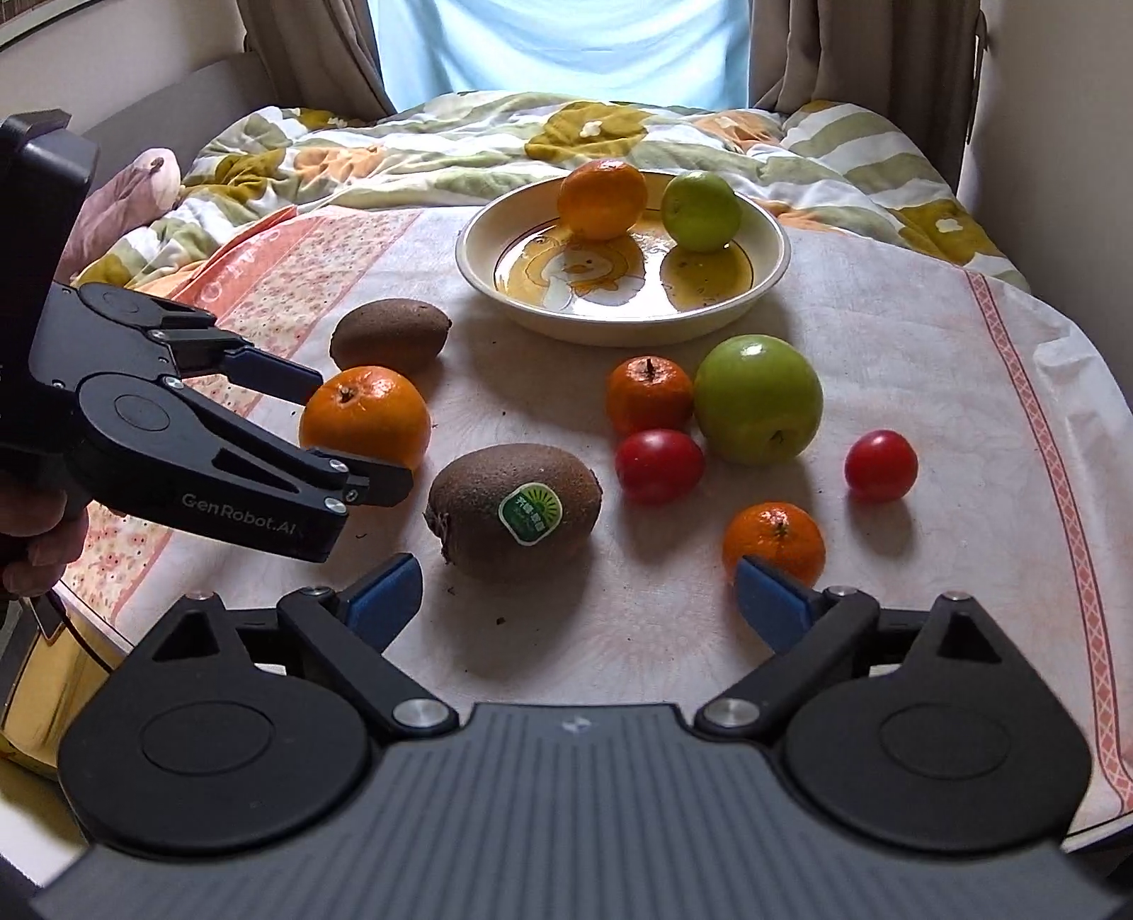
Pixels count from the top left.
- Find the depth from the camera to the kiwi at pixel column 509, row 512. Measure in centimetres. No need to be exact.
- Maybe 17 centimetres.
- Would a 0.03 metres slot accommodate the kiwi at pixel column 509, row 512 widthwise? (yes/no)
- No.
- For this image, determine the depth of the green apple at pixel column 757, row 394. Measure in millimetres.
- The depth is 191 millimetres.
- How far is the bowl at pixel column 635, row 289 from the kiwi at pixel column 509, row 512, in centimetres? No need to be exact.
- About 18 centimetres.
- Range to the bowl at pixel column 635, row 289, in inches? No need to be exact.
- Around 12 inches.
